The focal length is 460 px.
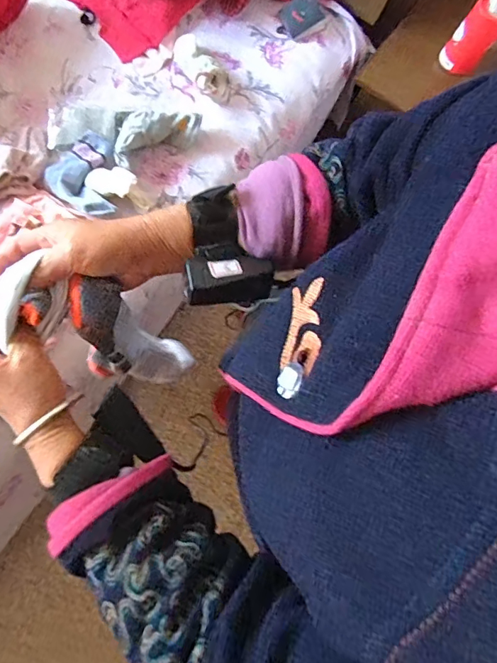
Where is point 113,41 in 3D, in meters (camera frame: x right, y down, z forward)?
(-0.282, -0.607, 0.827)

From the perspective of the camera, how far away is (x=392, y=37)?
3.002 ft

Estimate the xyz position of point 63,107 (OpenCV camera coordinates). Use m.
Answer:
(-0.367, -0.446, 0.796)

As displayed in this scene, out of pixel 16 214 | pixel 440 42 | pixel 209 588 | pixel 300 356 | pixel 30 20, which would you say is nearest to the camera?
pixel 300 356

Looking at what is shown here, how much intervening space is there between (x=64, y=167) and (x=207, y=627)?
71.0 cm

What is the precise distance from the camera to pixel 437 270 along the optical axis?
173 mm

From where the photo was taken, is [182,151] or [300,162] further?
[182,151]

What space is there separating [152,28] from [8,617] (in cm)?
136.9

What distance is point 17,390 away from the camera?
337 millimetres

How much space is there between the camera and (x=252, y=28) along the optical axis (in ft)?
2.832

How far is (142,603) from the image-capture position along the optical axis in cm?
32.1

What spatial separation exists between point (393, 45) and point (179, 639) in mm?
1056

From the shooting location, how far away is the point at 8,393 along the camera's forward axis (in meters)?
0.339

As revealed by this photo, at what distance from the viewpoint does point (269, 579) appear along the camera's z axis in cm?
32.5

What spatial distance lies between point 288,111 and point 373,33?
26.2 cm

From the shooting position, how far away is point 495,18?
2.583 feet

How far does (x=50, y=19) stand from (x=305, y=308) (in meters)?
0.946

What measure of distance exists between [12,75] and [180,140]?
381 millimetres

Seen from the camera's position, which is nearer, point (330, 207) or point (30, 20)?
point (330, 207)

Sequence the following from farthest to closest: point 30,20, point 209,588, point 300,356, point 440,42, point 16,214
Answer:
point 440,42 → point 30,20 → point 16,214 → point 209,588 → point 300,356

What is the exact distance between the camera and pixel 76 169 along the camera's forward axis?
0.758 metres

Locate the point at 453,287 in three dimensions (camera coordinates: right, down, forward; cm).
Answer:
(6.9, -1.9, 17.1)
